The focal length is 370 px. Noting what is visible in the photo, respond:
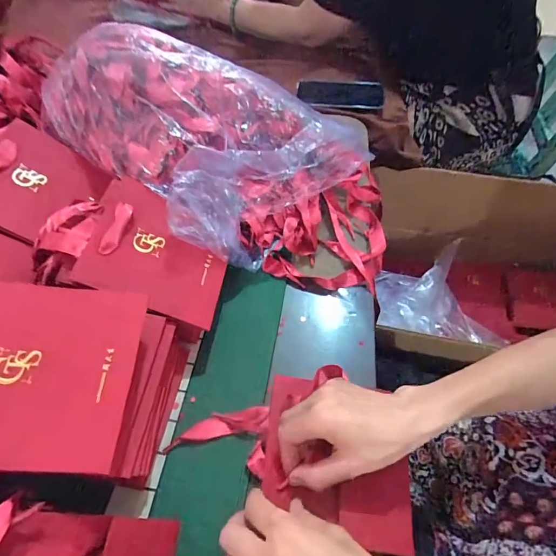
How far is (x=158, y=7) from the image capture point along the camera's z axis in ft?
2.982

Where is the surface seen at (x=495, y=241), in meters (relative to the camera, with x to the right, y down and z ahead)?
(0.479, -0.080, 0.826)

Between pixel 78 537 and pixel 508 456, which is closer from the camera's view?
pixel 78 537

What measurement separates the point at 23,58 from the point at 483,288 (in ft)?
3.269

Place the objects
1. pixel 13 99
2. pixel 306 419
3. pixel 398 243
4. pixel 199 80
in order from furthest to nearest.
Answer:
pixel 398 243 → pixel 13 99 → pixel 199 80 → pixel 306 419

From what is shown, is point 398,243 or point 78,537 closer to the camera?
point 78,537

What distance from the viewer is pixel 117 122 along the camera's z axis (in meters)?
0.438

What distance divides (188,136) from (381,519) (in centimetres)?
42.5

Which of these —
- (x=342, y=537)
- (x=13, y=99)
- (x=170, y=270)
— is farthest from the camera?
(x=13, y=99)

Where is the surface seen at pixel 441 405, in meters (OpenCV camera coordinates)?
(0.140, 0.109, 0.321)

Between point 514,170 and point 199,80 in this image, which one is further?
point 514,170

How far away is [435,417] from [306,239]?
0.824ft

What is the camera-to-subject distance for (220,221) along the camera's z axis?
1.409ft

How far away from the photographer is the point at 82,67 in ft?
1.447

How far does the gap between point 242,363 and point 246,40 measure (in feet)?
2.155

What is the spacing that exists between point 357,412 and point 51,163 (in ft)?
1.491

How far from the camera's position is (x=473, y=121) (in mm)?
782

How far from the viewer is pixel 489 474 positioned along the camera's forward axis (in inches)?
16.68

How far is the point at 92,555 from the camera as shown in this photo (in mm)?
270

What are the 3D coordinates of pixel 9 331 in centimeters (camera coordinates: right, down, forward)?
(-21.5, 4.3, 30.0)

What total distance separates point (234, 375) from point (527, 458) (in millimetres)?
332

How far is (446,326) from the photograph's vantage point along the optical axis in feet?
2.116

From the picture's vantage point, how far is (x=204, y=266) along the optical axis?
41.9cm
